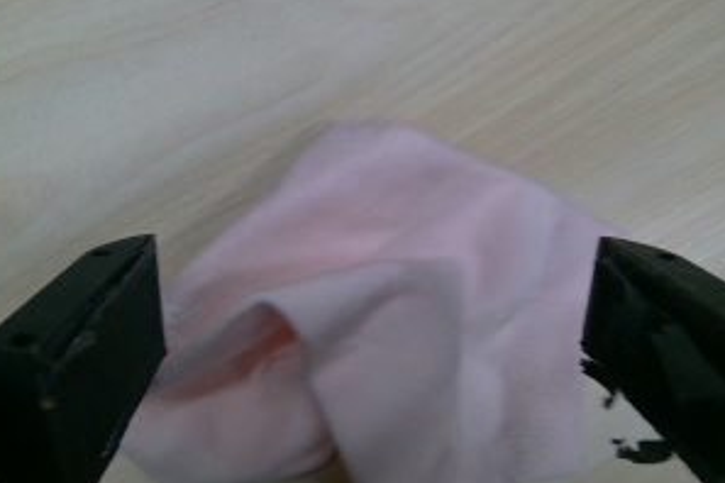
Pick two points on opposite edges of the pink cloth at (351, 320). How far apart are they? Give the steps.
Actual span: about 9.9 cm
Edges: (172, 289), (578, 360)
Span in the image = sqrt((578 - 172)^2 + (360 - 289)^2) = 412 px
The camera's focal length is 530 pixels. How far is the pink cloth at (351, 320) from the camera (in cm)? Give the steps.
Depth = focal length * actual span / span in the image = 530 * 9.9 / 412 = 12.7 cm
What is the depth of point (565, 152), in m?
0.139
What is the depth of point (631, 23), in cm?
14.1
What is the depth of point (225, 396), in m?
0.119
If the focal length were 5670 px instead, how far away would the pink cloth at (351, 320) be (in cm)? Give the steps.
Depth = focal length * actual span / span in the image = 5670 * 9.9 / 412 = 136.2 cm
